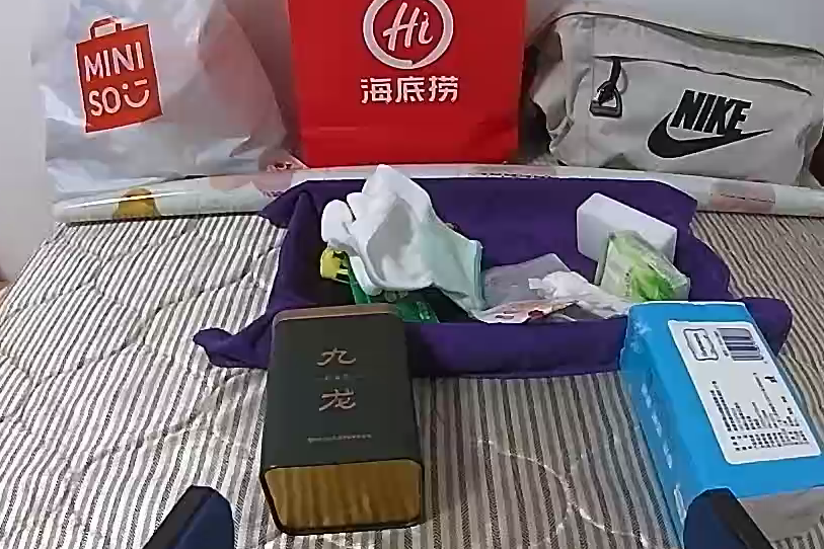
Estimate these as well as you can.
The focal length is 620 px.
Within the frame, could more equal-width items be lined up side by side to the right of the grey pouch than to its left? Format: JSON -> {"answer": "no"}
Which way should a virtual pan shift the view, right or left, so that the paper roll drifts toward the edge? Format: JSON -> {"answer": "left"}
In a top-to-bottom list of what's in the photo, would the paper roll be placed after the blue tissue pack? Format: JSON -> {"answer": "no"}
